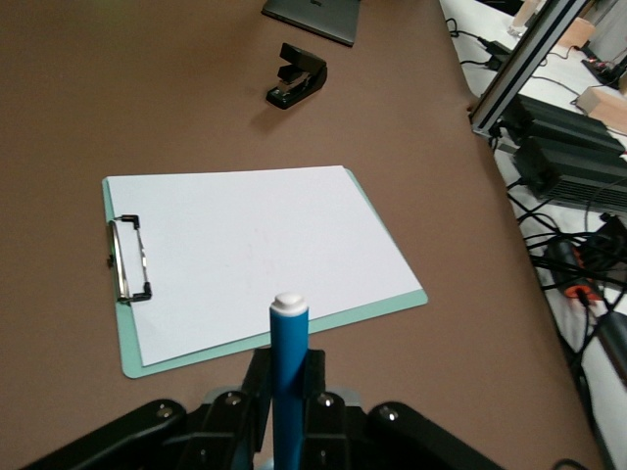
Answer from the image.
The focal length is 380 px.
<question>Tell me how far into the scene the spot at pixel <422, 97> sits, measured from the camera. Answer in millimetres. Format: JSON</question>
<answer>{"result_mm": 780}</answer>
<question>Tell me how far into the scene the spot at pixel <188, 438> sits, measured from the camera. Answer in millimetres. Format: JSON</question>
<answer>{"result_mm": 107}</answer>
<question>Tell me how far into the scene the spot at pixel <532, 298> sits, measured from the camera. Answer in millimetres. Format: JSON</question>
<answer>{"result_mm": 483}</answer>
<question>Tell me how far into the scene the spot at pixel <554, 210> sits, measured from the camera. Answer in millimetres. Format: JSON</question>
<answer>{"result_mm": 654}</answer>
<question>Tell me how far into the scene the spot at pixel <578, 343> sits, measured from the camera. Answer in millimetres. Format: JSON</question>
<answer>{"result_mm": 466}</answer>
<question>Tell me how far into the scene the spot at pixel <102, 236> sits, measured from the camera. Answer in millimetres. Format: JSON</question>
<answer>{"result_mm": 354}</answer>
